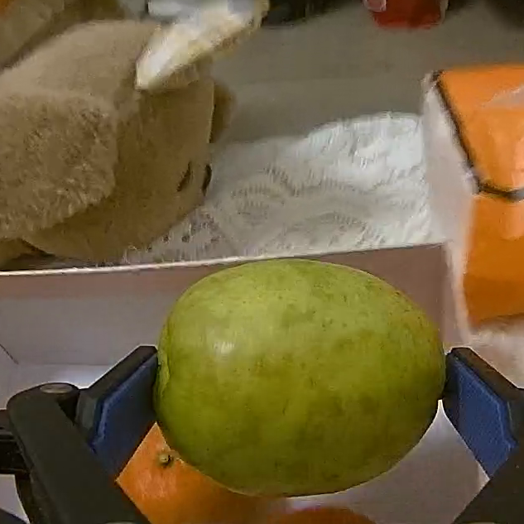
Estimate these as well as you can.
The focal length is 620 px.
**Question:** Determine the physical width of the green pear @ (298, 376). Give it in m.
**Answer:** 0.059 metres

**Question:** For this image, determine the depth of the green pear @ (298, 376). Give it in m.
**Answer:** 0.109 metres

